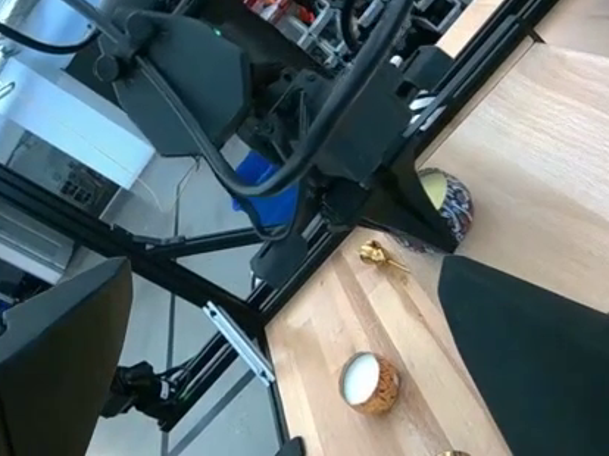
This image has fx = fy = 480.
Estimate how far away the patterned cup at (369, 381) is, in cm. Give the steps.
Actual size ≈ 6.1 cm
Edge pixels: (369, 352), (369, 414)
Apparent size = 414 - 352 = 62 px
Distance = focal length · actual size / apparent size = 480 · 6.1 / 62 = 47.2 cm
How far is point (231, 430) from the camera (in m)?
2.096
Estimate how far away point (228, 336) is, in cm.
72.3
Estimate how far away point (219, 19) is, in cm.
28.9
